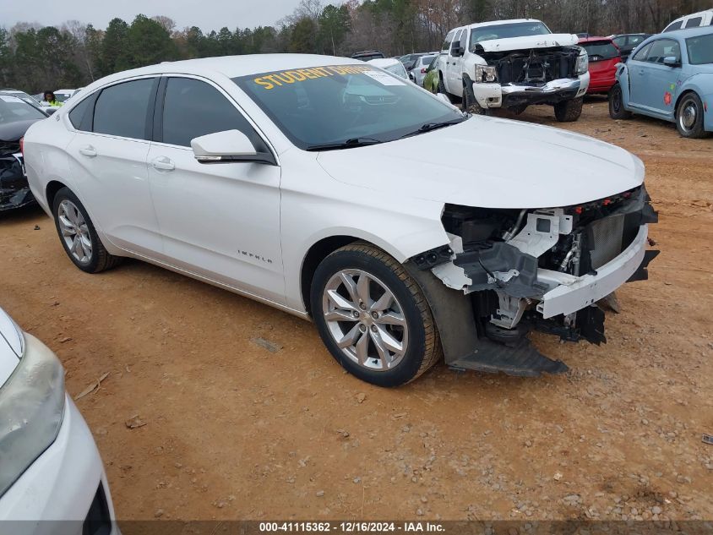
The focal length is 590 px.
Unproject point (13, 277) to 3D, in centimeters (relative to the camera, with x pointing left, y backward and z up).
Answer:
(319, -554, -9)

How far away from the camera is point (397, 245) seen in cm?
276

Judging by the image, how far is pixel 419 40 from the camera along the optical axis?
215ft

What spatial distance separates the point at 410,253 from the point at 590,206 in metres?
0.89

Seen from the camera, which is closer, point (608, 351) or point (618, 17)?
point (608, 351)

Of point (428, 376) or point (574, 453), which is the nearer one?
point (574, 453)

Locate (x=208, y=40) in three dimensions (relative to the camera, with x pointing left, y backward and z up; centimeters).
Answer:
(1771, -7105, 2704)

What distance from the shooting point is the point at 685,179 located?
22.8 ft

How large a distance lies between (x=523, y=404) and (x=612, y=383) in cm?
52

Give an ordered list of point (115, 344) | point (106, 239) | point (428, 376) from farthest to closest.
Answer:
point (106, 239) > point (115, 344) > point (428, 376)

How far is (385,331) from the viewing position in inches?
120

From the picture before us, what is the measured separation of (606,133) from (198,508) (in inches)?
387

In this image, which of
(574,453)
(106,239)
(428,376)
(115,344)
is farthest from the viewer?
(106,239)

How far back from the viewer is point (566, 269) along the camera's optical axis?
9.52 feet

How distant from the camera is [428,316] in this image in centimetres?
284

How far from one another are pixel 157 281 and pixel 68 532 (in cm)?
356

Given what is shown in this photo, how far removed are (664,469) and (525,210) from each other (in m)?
1.27

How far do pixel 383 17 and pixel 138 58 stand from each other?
27.1 metres

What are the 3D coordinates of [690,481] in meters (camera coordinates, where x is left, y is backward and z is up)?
(-1.38, -2.45, -0.88)

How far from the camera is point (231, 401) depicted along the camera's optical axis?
3283 millimetres

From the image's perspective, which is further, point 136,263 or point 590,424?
point 136,263

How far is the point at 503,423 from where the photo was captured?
2897 mm

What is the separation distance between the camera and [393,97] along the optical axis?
407 centimetres
